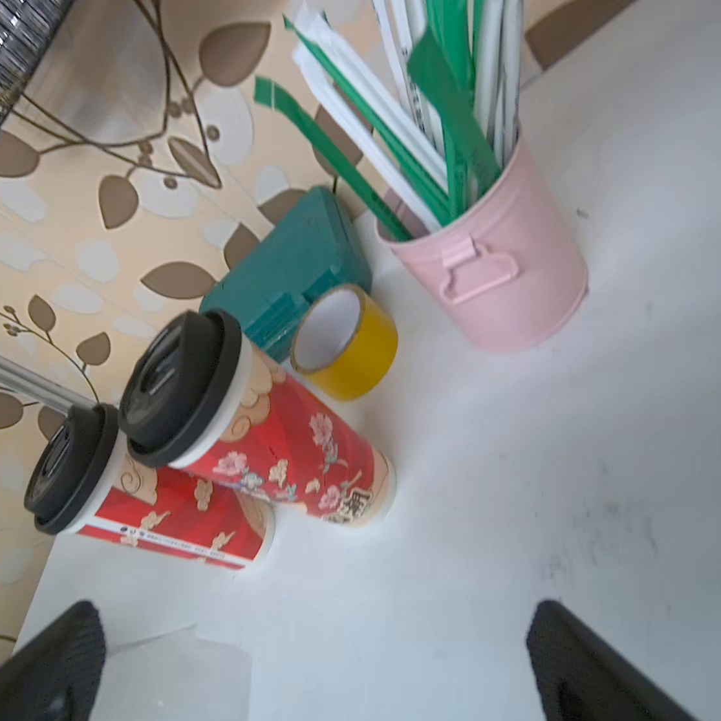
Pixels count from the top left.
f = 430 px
Operator: does the gripper need to shift left to line up with the green straw at pixel x=425, y=76
(A) No
(B) Yes
Robot: (A)
Operator: Determine if the end effector, advanced 0.06 meters along its pointing direction, would still be short of the black lid at pixel x=183, y=370.
(A) No
(B) Yes
Robot: (B)
Operator: Estimate depth: the green straw at pixel x=425, y=76.
(A) 0.253 meters
(B) 0.367 meters
(C) 0.174 meters
(D) 0.120 meters
Robot: (C)
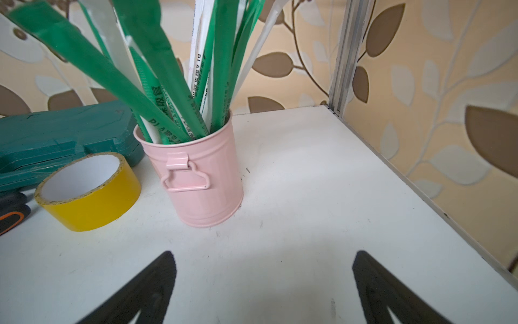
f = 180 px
Operator: does the gripper need to shift left to line up with the green straw at pixel x=87, y=57
(A) No
(B) Yes
Robot: (B)
Operator: Determine if the end effector, advanced 0.02 meters along its pointing direction, would still be short of the green straw at pixel x=87, y=57.
(A) Yes
(B) No
Robot: (A)
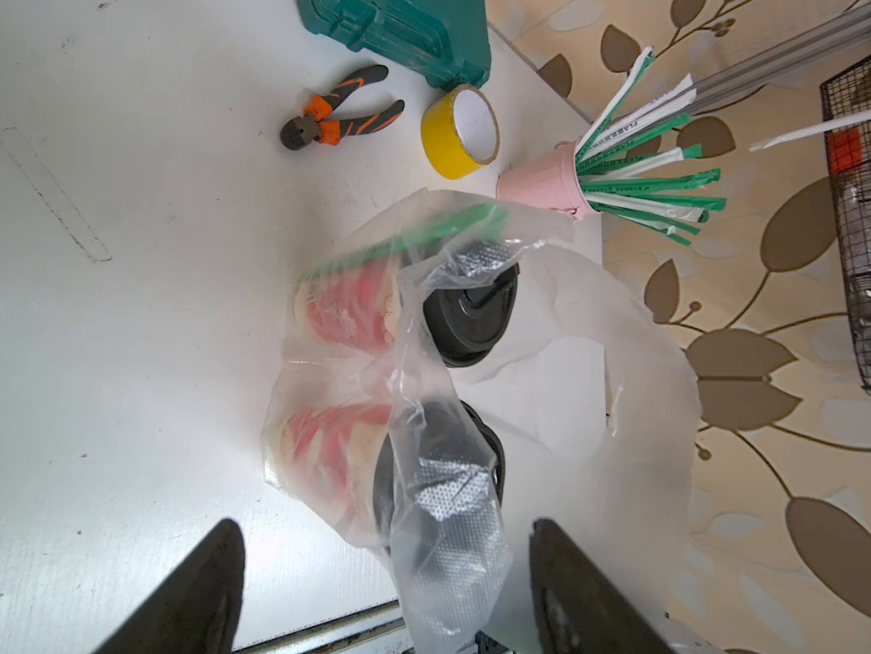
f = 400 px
Operator: does the gripper need to shift left to line up with the black lid at pixel x=468, y=315
(A) Yes
(B) No
Robot: (B)
Operator: Determine if the end effector, advanced 0.1 meters along its pointing direction, would still be short of the black lid at pixel x=468, y=315.
(A) No
(B) Yes
Robot: (B)
